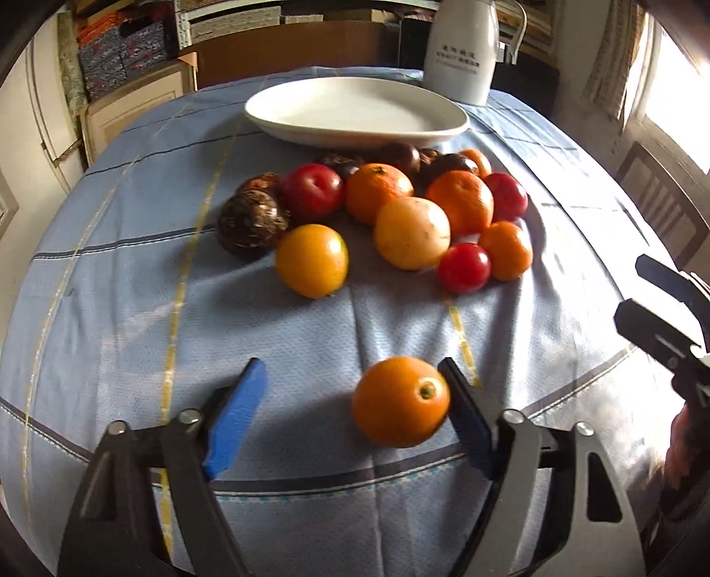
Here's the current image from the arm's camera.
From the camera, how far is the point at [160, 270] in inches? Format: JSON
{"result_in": 6}

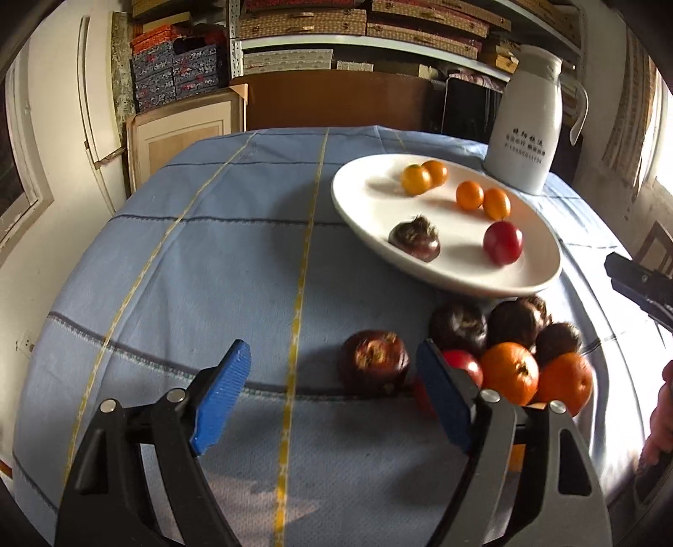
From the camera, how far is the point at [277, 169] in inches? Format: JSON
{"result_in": 14}

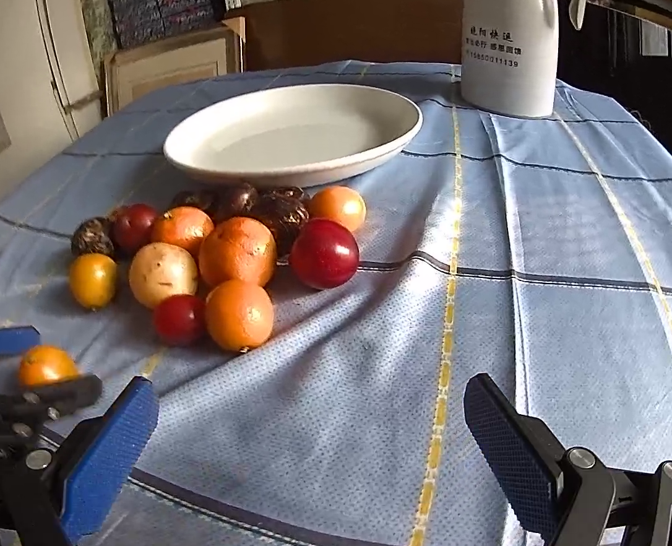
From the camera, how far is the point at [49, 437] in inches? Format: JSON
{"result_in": 6}

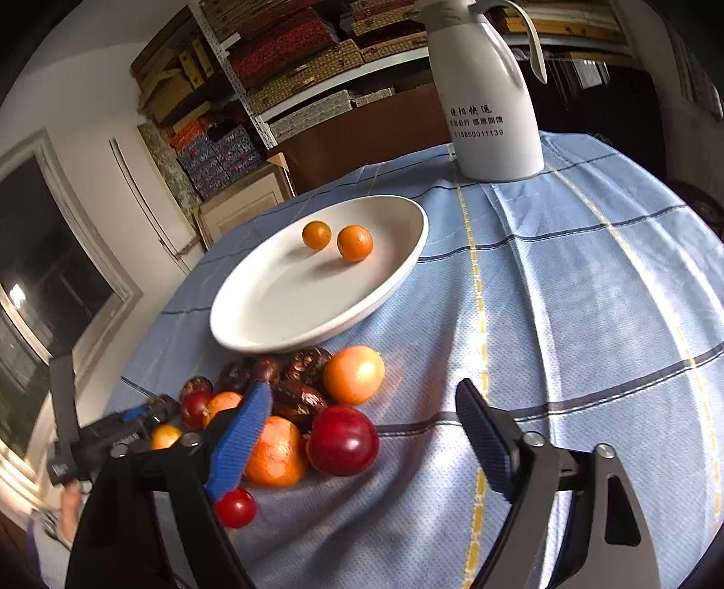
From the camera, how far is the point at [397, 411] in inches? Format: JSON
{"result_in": 7}

